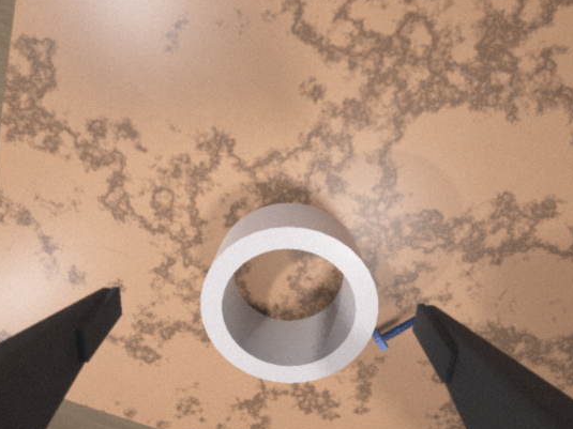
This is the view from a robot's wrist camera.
Is the bolt seen at (391, 333) nearer than 4 in to the camera or not?
=> no
In the actual world, the point at (219, 187) is how far from the bolt seen at (391, 333)? Roughly is fine.
=> 6 in
I want the one farther from the camera, the point at (536, 0) or the point at (502, 242).
=> the point at (502, 242)
What's the distance between the point at (346, 15) and the point at (567, 309)? Roughly is fine.
=> 10 in
Which of the point at (346, 15) and the point at (346, 207) is the camera farther from?
=> the point at (346, 207)
How far is the point at (219, 187) from me, looking through this camera? Roughly is fine.
=> 9 in
